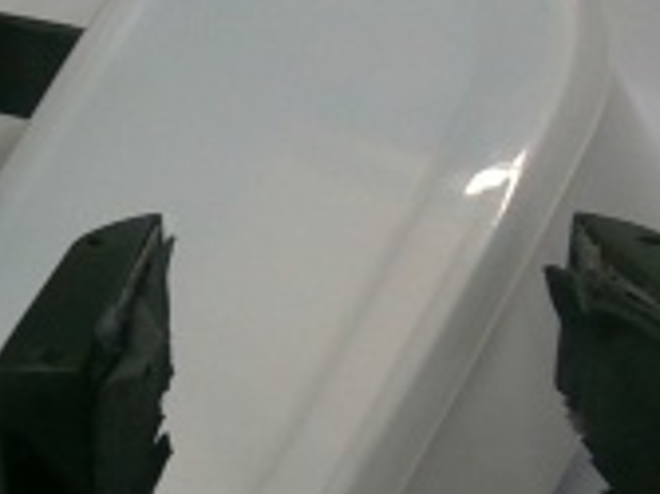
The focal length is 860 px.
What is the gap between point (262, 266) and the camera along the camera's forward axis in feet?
0.40

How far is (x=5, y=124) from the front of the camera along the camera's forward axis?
314 mm

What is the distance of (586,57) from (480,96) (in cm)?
1.4

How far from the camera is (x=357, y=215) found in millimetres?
116

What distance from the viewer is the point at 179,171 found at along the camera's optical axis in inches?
5.60

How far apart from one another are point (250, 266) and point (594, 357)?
0.171 feet

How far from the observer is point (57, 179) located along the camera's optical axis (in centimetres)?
16.2

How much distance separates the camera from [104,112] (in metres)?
0.16

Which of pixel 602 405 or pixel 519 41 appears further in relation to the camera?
pixel 519 41

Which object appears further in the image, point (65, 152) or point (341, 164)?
point (65, 152)

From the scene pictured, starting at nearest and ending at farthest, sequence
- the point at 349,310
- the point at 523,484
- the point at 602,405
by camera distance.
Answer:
the point at 602,405
the point at 349,310
the point at 523,484

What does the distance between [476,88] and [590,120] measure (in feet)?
0.05

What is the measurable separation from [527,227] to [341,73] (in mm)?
39

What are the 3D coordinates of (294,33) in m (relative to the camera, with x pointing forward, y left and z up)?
(0.138, 0.006, 0.035)

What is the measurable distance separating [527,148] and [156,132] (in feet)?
0.23

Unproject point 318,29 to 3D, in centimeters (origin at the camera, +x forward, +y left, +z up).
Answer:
(13.5, 0.2, 3.4)

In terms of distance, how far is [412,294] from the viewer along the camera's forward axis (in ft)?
0.35

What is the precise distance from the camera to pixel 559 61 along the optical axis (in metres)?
0.11

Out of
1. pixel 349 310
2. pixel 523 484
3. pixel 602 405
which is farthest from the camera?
pixel 523 484

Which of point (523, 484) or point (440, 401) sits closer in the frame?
point (440, 401)

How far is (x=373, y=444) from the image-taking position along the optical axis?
103 mm

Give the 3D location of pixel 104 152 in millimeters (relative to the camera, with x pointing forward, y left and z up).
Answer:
(157, 42, 18)

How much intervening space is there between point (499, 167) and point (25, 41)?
13.8cm
